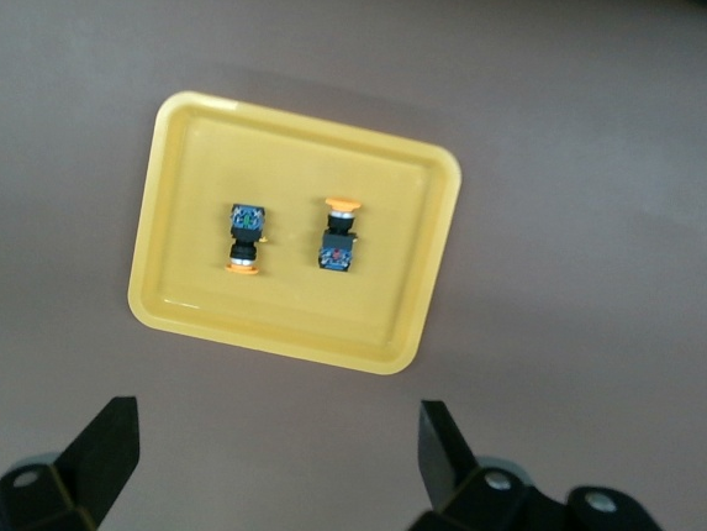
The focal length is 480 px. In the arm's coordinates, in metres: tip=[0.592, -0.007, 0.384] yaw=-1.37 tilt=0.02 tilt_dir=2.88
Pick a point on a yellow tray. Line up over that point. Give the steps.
Yellow tray: pixel (222, 153)
Spot straight below the gripper: (305, 244)
Error right in the picture ≈ -0.091 m
Error up in the picture ≈ 0.104 m
Picture right, in the arm's axes = (cos(yaw), sin(yaw)) = (cos(-1.37), sin(-1.37)) = (0.199, -0.980)
Picture up, in the arm's axes = (-sin(yaw), cos(yaw)) = (0.980, 0.199)
Move = error right × picture right + error up × picture up = -0.091 × (0.199, -0.980) + 0.104 × (0.980, 0.199) = (0.084, 0.110) m
New position = tip + move = (0.592, -0.007) + (0.084, 0.110) = (0.676, 0.103) m
Length of the move = √(0.084² + 0.110²) = 0.138 m
Lined up already (within 0.02 m)? 0.138 ≥ 0.02, so no
